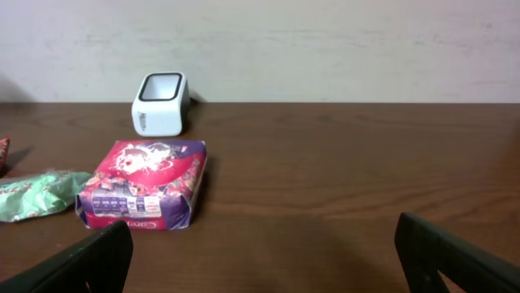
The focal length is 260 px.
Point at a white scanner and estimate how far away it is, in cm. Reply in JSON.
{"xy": [160, 103], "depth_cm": 45.8}
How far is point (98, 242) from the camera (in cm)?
7.6
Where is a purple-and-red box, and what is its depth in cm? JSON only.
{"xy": [145, 185], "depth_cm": 28.4}
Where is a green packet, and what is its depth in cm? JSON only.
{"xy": [36, 195], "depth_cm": 30.5}
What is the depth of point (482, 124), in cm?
48.5
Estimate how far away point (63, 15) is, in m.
0.54
